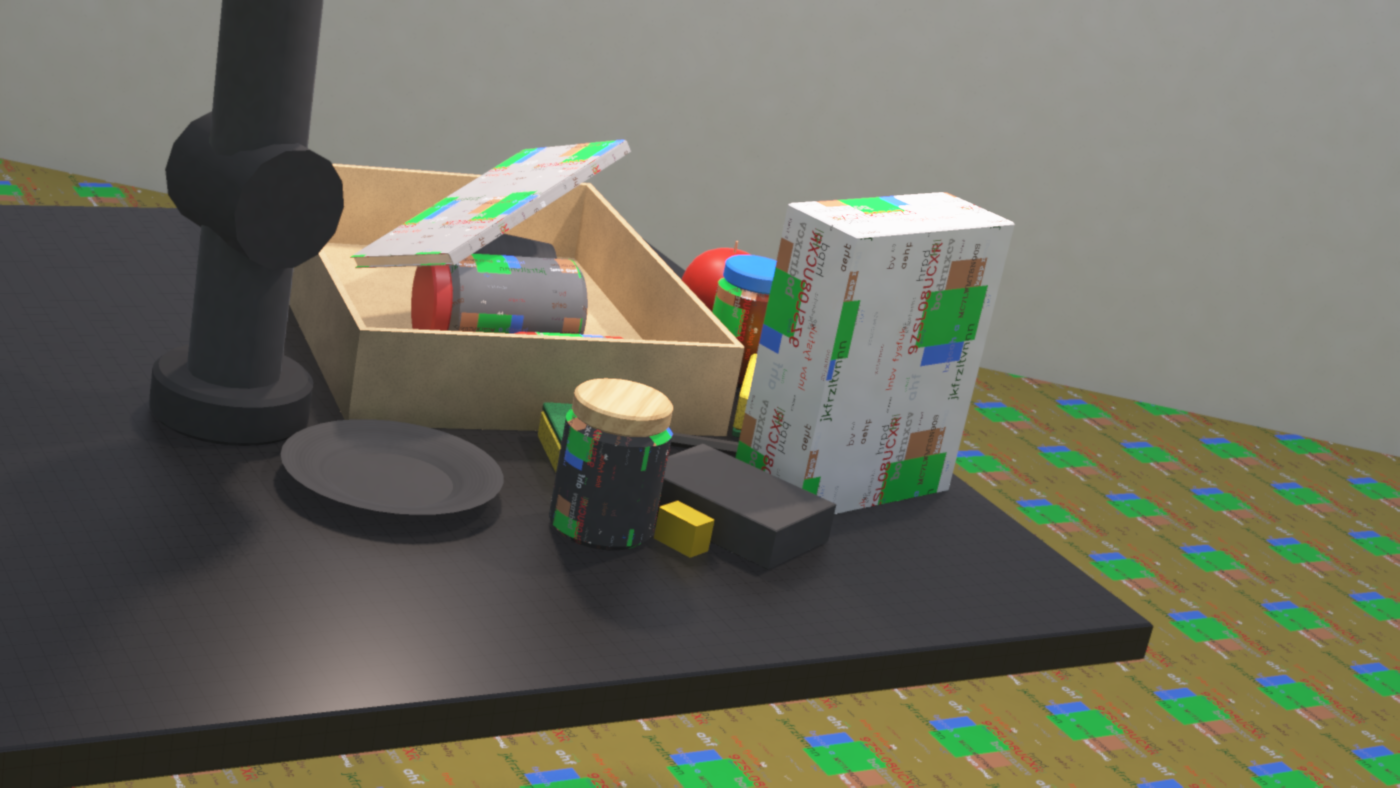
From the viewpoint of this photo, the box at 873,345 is 1.5m away.
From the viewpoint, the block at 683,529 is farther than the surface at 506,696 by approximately 0.2m.
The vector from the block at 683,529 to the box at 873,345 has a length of 0.2m.
